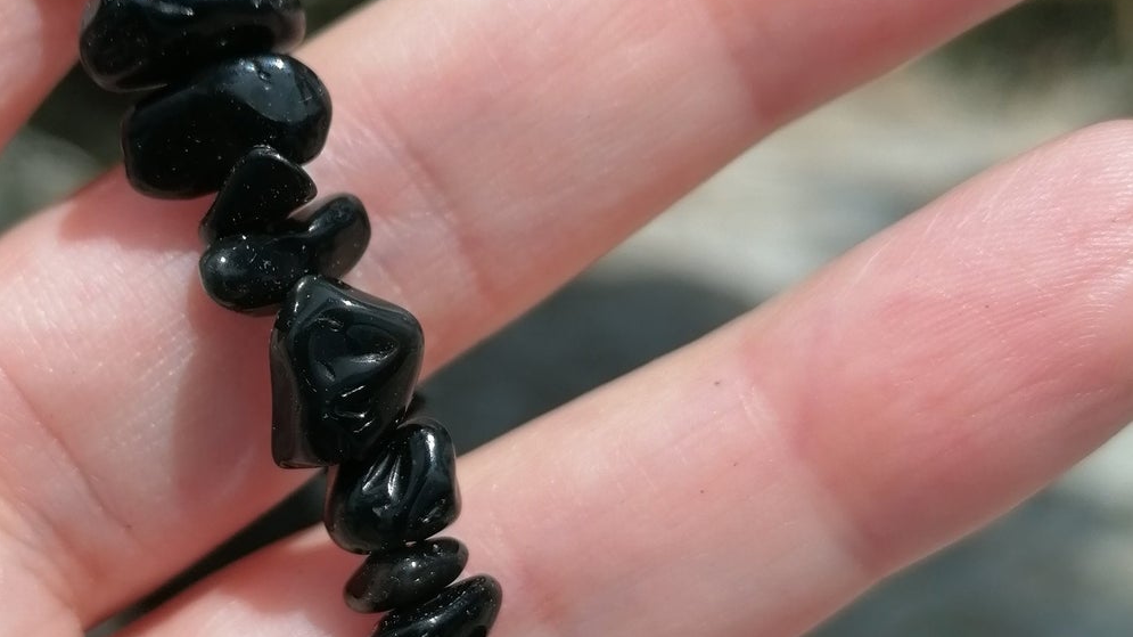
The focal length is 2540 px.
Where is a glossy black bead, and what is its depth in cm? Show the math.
Location: (182, 22)
Edge pixels: (82, 40), (300, 2)
Apparent span = √((300 − 82)² + (40 − 2)²) = 221 px
Physical span ≈ 1.2 cm
Depth = focal length × physical span ÷ apparent span = 2540 × 1.2 ÷ 221 = 13.8 cm
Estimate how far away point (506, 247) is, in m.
0.151
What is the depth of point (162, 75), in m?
0.140
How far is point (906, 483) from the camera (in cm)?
14.4
